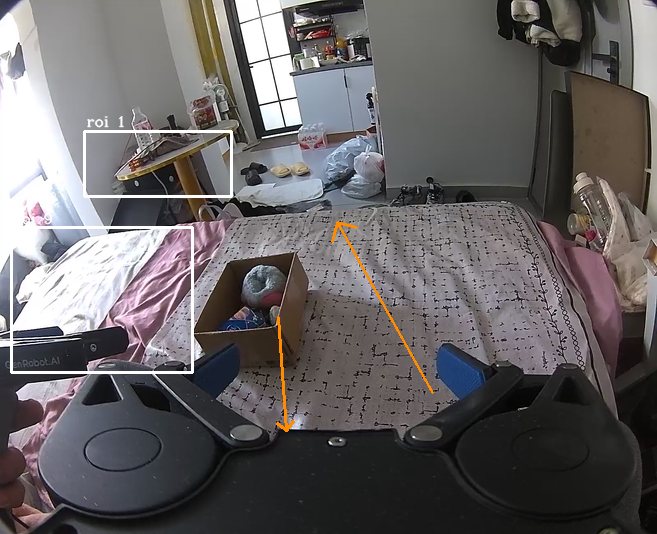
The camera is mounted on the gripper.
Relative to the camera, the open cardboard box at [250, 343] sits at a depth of 16.9 inches.
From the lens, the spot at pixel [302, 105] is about 99.5 inches away.
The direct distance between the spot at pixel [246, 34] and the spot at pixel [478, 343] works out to 138.1 inches.
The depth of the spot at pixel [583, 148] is 22.5 inches.
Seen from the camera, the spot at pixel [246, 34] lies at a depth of 95.8 inches.
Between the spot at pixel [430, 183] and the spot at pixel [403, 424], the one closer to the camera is the spot at pixel [403, 424].
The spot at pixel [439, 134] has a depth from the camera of 57.6 inches.
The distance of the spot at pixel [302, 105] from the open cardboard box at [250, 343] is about 104.8 inches.
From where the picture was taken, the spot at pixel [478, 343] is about 17.3 inches away.
